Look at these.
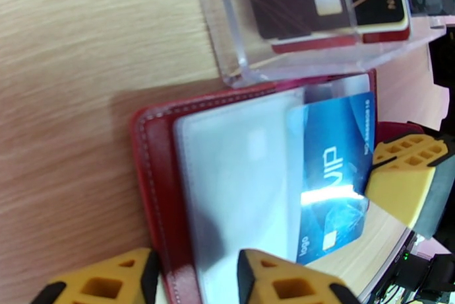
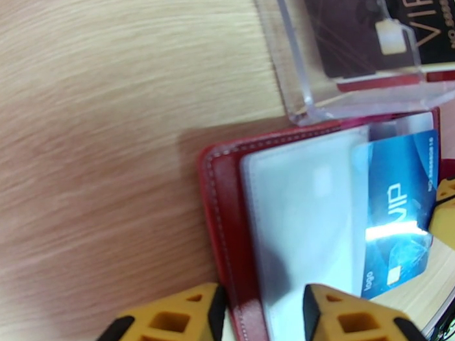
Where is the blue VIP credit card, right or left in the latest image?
Right.

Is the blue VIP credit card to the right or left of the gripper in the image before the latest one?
Right.

